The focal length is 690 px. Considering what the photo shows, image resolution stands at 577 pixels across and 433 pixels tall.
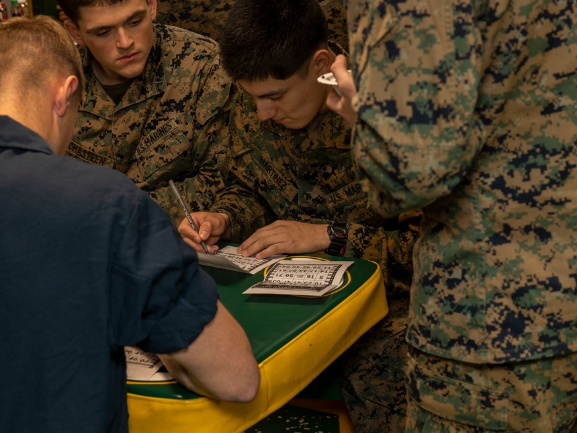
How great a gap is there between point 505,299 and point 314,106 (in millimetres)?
1136

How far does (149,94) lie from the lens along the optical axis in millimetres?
2478

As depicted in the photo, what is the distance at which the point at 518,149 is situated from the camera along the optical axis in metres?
1.05

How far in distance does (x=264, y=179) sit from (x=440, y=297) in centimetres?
124

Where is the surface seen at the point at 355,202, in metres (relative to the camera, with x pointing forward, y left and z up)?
(2.15, -0.21, 0.04)

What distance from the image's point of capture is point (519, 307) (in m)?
1.08

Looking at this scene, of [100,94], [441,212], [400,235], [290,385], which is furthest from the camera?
[100,94]

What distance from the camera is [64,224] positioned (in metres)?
1.00

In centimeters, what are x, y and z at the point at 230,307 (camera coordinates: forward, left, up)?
(153, 13, -20)

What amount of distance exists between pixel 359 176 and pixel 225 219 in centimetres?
103

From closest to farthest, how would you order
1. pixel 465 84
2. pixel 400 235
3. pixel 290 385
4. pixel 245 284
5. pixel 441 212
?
pixel 465 84 < pixel 441 212 < pixel 290 385 < pixel 245 284 < pixel 400 235

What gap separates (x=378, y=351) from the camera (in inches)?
79.8

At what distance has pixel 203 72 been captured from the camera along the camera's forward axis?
2.51 meters

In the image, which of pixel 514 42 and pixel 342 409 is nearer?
pixel 514 42

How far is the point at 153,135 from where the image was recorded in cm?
248

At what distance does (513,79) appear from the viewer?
3.38 ft

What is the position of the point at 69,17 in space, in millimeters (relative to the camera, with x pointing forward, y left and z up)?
(2401, 764, 693)

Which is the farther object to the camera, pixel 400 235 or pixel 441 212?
pixel 400 235

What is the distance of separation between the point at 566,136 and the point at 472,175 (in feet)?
0.49

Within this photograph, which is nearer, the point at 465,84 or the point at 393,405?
the point at 465,84

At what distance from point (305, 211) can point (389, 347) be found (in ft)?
1.71

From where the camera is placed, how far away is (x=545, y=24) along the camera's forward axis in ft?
3.31

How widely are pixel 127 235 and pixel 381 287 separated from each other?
83 centimetres
